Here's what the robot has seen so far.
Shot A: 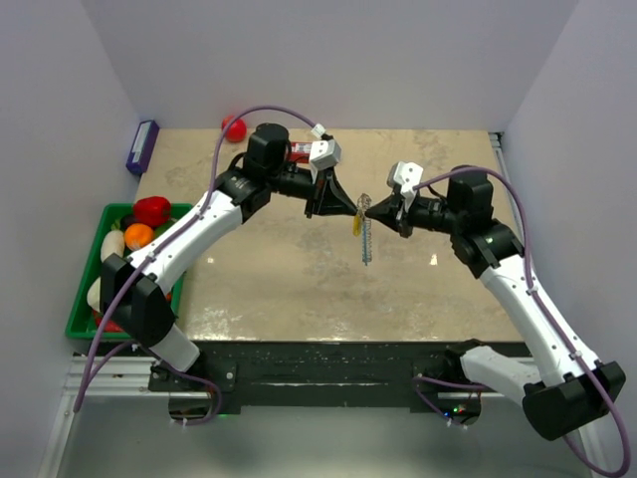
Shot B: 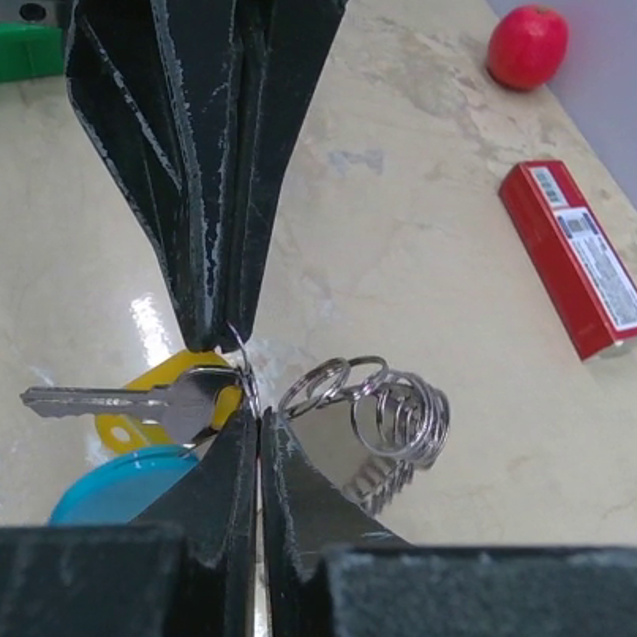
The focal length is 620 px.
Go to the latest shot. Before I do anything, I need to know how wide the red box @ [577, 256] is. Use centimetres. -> 6.3 cm wide.
